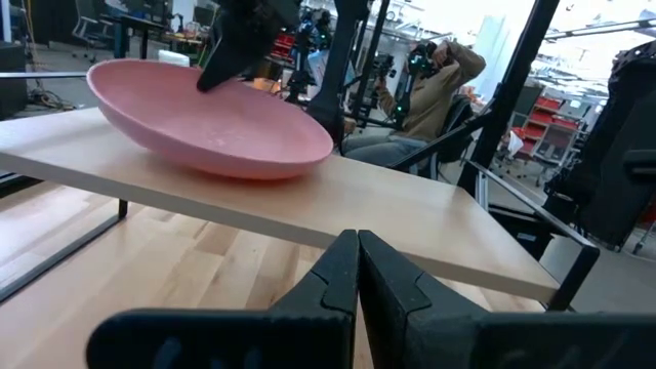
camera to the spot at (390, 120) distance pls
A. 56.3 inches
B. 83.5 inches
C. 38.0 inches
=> B
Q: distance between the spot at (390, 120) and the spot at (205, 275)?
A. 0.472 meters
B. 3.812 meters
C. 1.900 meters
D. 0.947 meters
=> C
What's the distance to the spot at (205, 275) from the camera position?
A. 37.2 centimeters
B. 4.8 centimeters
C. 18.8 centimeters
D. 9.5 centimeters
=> A
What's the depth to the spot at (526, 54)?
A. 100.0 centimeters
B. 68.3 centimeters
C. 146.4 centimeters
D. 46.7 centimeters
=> B
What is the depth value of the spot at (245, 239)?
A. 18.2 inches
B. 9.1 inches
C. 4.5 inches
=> A
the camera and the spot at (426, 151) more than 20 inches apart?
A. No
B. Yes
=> B
